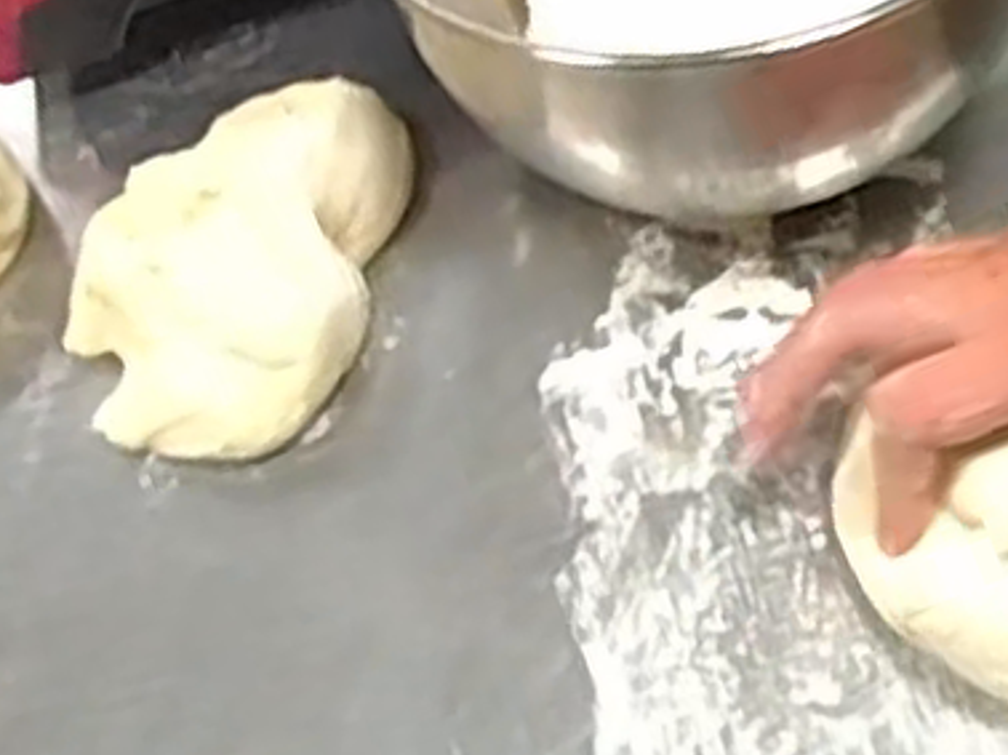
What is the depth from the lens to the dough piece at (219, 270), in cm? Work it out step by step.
Edges: (250, 97), (248, 462)
Physical size across the line of sight ≈ 12.6 cm
Apparent size = √((250 − 248)² + (462 − 97)²) = 365 px
Focal length ≈ 1610 px
Distance from the camera = focal length × physical size ÷ apparent size = 1610 × 12.6 ÷ 365 = 55.6 cm
